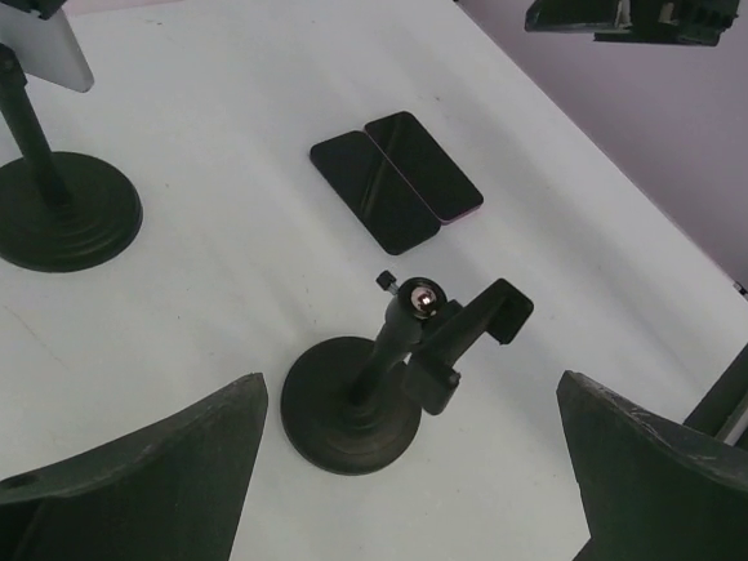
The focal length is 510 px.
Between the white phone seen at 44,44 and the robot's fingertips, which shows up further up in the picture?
The white phone seen at 44,44
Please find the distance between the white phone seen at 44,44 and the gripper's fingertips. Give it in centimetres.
About 30.2 centimetres
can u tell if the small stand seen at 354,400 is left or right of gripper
Left
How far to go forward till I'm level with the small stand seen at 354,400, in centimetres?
About 11.4 centimetres
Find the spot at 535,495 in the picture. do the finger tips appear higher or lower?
Higher
